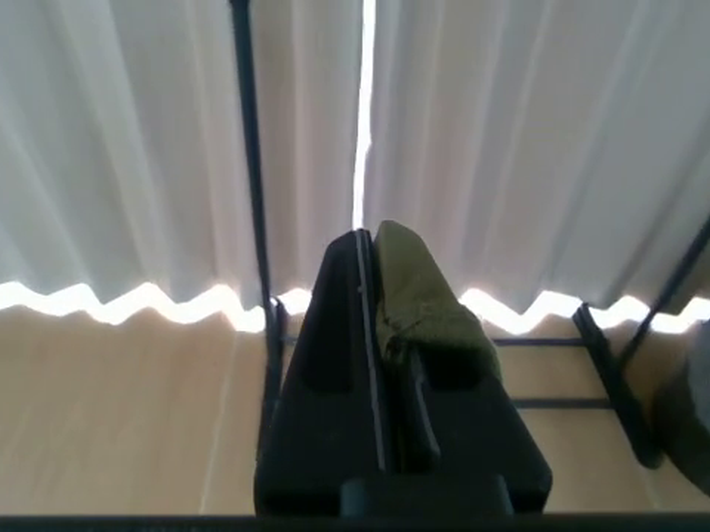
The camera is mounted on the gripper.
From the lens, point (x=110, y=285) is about 1.165 m away.
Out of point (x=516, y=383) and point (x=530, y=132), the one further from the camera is point (x=516, y=383).
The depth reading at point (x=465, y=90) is 0.840 m.
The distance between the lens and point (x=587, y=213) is 1.060 m.
